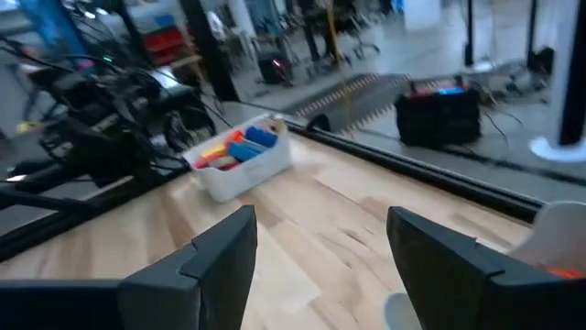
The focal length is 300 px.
* **pixel 367,122 camera distance (cm):** 295
* **pixel 494,87 rearward offset from pixel 89,137 (cm):** 228
* **shallower of pixel 494,25 and pixel 404,255:** pixel 404,255
* **straight-line distance pixel 89,137 to pixel 382,27 (cm):** 563
* **closer: pixel 382,27 or pixel 493,176:** pixel 493,176
